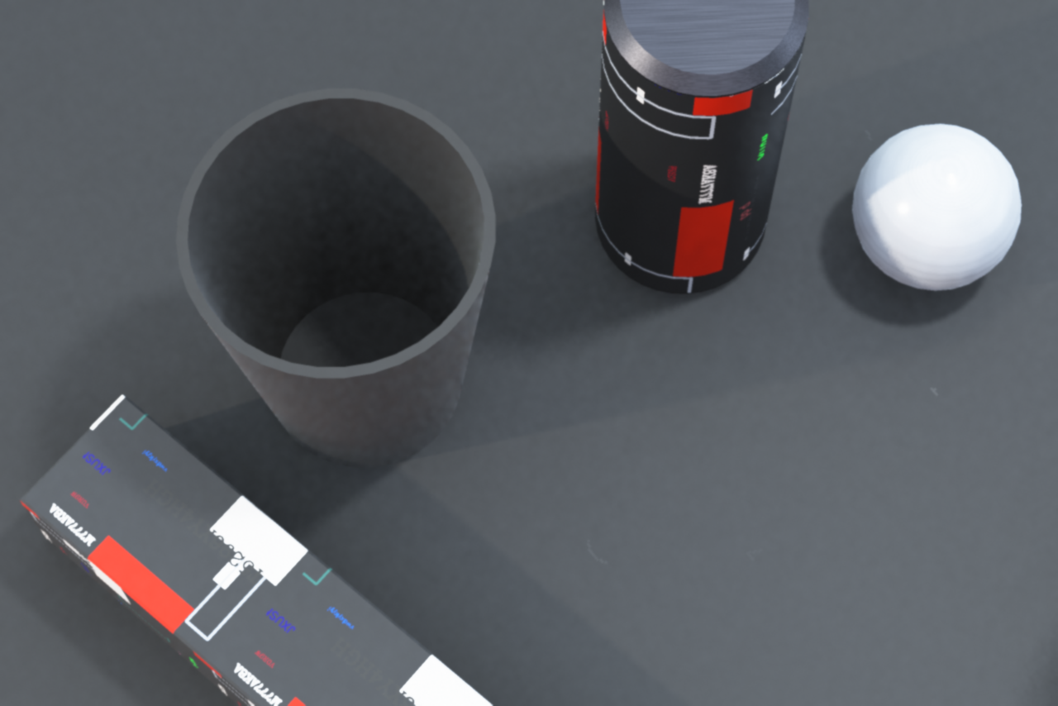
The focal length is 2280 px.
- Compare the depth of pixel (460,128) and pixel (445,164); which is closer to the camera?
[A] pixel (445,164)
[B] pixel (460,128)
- [A] pixel (445,164)
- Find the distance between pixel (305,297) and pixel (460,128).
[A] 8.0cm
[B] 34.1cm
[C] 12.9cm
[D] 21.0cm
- [A] 8.0cm
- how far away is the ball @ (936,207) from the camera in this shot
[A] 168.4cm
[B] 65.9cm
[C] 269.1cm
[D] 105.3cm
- [B] 65.9cm
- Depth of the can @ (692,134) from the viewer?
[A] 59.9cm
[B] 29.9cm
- [A] 59.9cm
